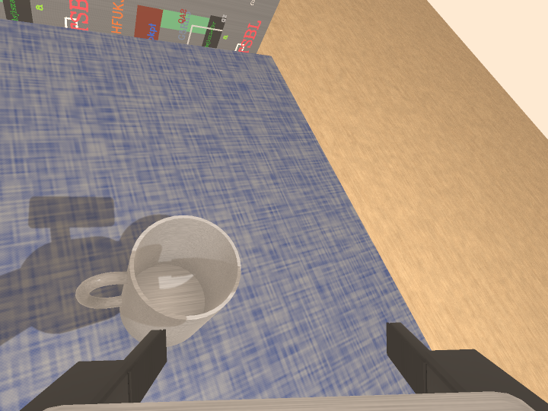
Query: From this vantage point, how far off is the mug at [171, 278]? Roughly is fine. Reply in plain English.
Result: Roughly 15 inches from the viewpoint.
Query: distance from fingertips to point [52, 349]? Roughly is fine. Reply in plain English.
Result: 11 inches.
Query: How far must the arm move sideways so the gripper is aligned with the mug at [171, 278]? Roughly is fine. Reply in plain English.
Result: Probably 5 inches left.
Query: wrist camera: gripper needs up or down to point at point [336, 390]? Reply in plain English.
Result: The answer is down.
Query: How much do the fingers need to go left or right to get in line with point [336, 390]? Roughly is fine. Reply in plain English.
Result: 3 inches right, more or less.
